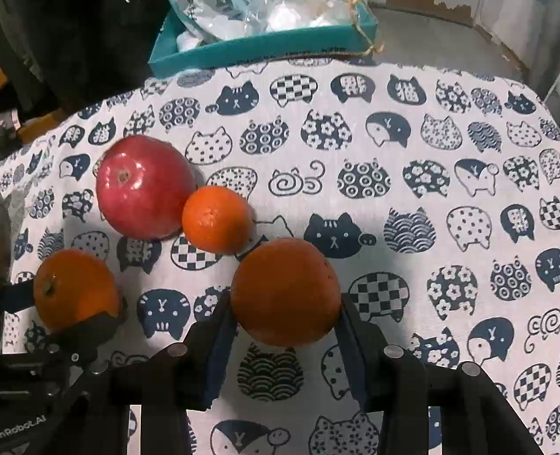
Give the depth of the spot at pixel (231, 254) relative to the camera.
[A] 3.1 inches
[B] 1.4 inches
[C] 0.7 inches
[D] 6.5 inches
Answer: [D] 6.5 inches
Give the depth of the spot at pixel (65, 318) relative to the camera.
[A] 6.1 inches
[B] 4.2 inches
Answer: [B] 4.2 inches
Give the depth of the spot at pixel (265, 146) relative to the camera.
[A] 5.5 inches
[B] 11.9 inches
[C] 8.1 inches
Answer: [C] 8.1 inches
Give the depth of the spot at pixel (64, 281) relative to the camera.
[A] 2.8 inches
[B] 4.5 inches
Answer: [B] 4.5 inches
